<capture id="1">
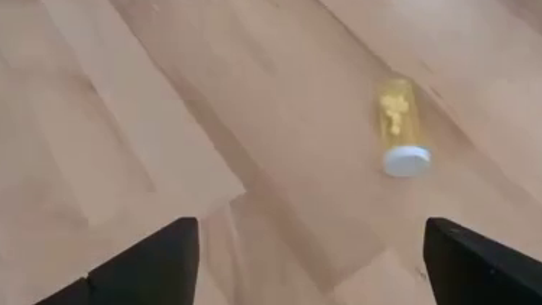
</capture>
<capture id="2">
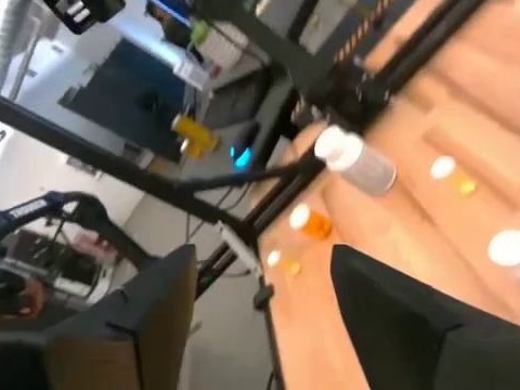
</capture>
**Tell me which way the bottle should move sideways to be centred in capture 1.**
Left.

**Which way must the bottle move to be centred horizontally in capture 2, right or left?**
Left.

